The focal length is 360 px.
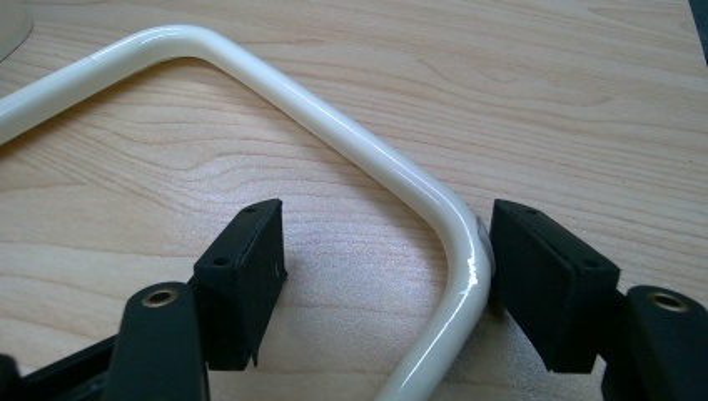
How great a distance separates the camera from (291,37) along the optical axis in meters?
0.16

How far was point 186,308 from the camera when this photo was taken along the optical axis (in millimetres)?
60

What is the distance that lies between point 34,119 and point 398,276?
144 mm

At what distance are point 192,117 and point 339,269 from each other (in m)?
0.08

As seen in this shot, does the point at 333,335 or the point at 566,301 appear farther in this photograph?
the point at 333,335

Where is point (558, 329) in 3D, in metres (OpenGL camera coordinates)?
(0.038, -0.024, -0.066)

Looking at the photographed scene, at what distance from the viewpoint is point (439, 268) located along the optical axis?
0.11 metres

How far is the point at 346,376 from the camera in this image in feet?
0.31

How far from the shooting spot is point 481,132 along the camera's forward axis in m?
0.14

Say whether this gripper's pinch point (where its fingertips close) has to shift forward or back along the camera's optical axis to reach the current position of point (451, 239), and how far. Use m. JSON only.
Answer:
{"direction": "back", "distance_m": 0.023}

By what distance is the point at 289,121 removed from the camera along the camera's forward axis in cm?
13.8

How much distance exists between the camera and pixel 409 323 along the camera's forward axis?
101 mm

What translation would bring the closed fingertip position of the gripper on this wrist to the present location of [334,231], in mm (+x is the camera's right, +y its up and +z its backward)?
(-15, -3, -2)

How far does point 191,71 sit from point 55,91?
4.9cm

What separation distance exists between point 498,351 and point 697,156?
106 mm

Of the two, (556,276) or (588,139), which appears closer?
(556,276)

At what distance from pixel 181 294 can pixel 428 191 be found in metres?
0.06

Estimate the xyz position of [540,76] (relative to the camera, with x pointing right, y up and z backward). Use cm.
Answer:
(7.8, 5.2, -15.0)

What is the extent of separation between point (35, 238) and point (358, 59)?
13.2 centimetres

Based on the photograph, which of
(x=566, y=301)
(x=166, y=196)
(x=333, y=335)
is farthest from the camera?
(x=166, y=196)

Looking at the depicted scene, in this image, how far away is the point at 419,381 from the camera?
2.87 inches

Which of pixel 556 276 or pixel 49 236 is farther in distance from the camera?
pixel 49 236

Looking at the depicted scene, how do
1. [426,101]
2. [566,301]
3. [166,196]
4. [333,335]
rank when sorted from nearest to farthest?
[566,301], [333,335], [166,196], [426,101]

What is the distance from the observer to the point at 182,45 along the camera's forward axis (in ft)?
0.49

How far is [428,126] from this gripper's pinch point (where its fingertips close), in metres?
0.05

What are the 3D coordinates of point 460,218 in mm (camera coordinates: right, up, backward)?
(27, -4, -90)

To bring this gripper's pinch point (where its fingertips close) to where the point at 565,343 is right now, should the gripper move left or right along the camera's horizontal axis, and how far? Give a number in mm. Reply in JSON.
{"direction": "right", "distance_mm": 30}
